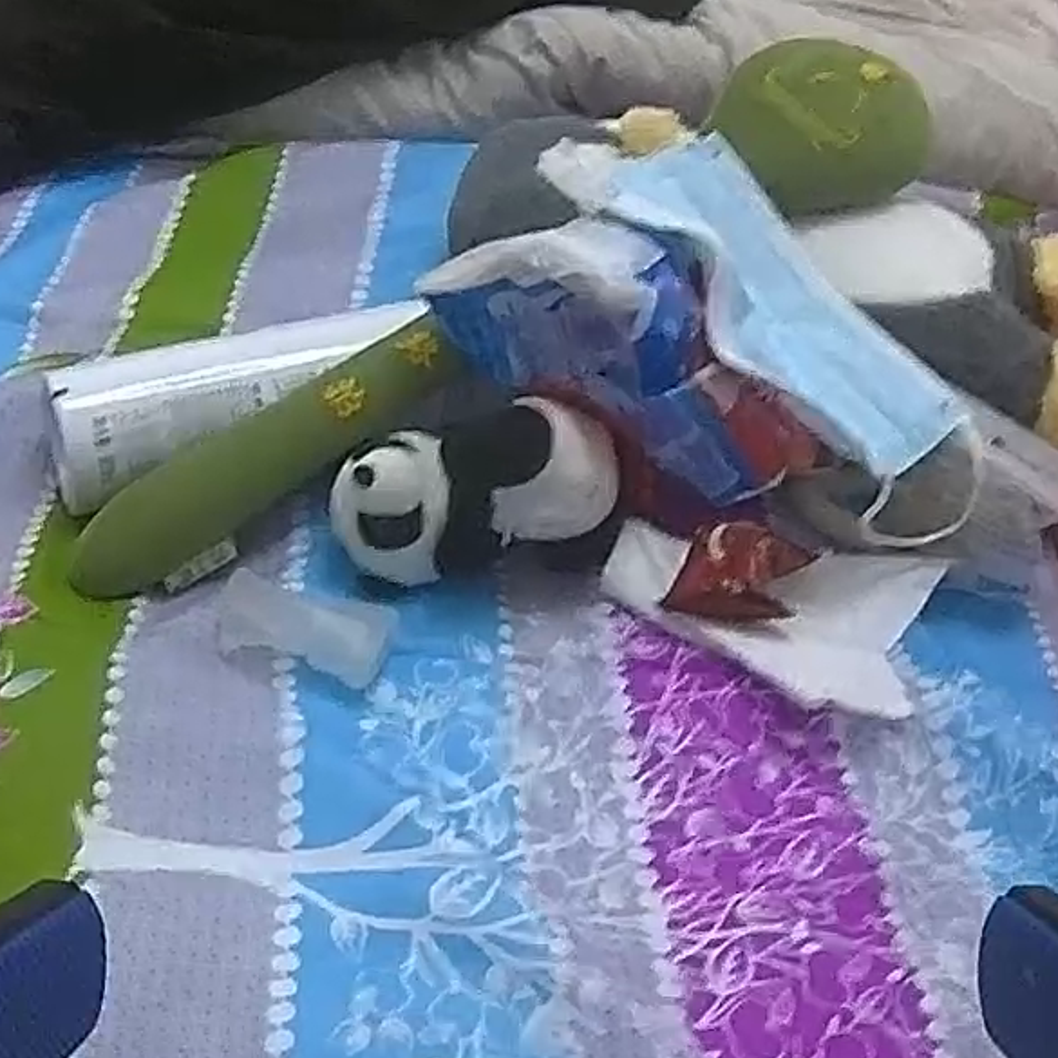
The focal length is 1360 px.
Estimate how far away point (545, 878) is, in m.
0.420
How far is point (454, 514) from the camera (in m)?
0.495
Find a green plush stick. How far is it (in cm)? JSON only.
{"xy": [201, 496], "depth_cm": 49.8}
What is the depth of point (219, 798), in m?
0.413
